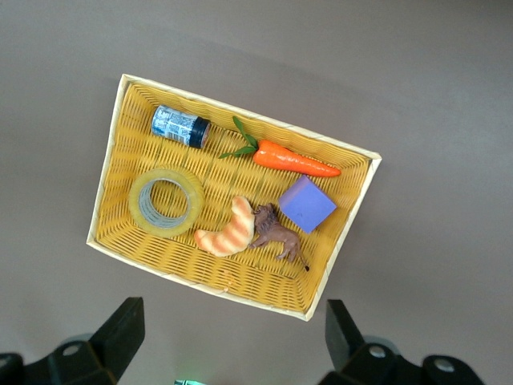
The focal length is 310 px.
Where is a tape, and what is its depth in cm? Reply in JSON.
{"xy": [154, 222], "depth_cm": 50.5}
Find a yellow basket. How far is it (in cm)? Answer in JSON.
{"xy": [250, 277], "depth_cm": 54.1}
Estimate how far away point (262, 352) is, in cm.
60.4
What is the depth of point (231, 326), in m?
0.59
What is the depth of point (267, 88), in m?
0.49
